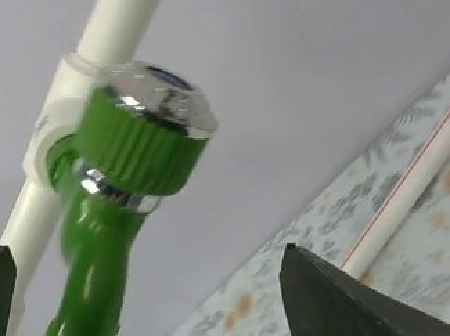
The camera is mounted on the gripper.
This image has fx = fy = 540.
**how far forward must the claw go to be level with the green faucet
A rough figure will do.**
2 cm

